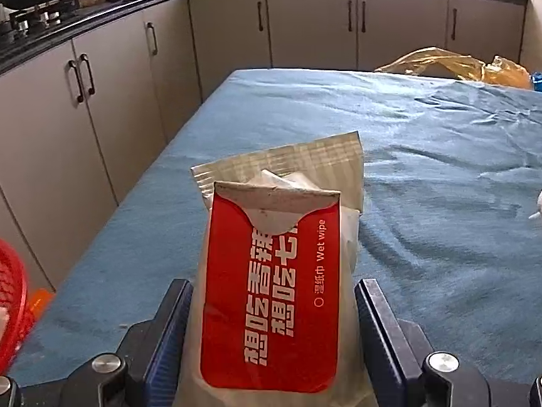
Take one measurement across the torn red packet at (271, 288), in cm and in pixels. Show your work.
Physical size ≈ 3.8 cm
Opposite edges: (205, 284), (339, 293)
Apparent size = sqrt((339 - 205)^2 + (293 - 284)^2) = 134 px
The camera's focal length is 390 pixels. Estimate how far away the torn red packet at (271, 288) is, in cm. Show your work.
Distance = focal length * physical size / apparent size = 390 * 3.8 / 134 = 11.1 cm
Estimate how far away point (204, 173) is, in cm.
13.3
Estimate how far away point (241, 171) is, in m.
0.13
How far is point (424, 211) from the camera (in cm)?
26.3
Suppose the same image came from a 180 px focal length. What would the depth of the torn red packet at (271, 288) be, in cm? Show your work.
Distance = focal length * physical size / apparent size = 180 * 3.8 / 134 = 5.1 cm
